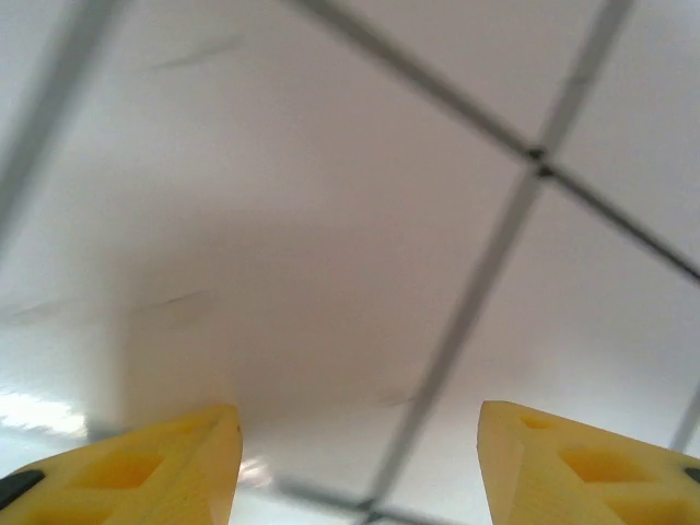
Question: Is it the surface at column 463, row 475 or the surface at column 243, row 271 that's farther from the camera?
Answer: The surface at column 463, row 475

Question: What is the depth value of the surface at column 537, row 194?
Answer: About 11.2 cm

Question: Length of the straight line joining the surface at column 432, row 359 and the surface at column 537, row 194?
Answer: About 5.1 cm

Question: How far is the surface at column 606, row 397 from the surface at column 243, row 271?
Answer: About 11.5 cm

Question: Is distance camera to the surface at column 606, row 397 smaller than 8 cm? Return a boolean.
Answer: False

Question: Give me the direct distance from the surface at column 283, row 476 to the surface at column 398, row 224.
Answer: About 6.5 cm

